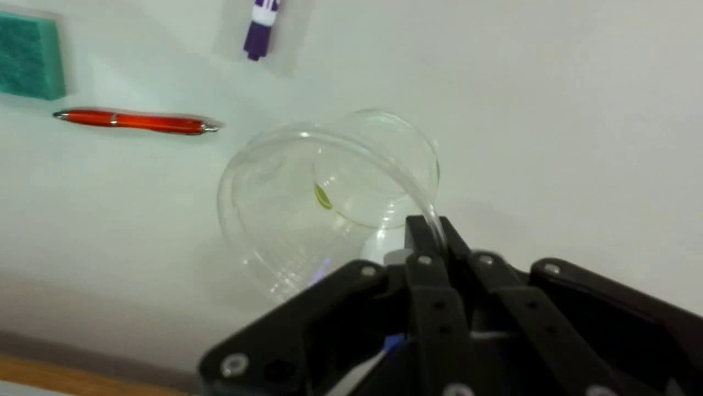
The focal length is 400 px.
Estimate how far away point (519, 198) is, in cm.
38.4
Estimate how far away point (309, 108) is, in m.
0.346
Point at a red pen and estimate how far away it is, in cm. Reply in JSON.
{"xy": [179, 125], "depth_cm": 34.3}
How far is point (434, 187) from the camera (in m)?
0.377
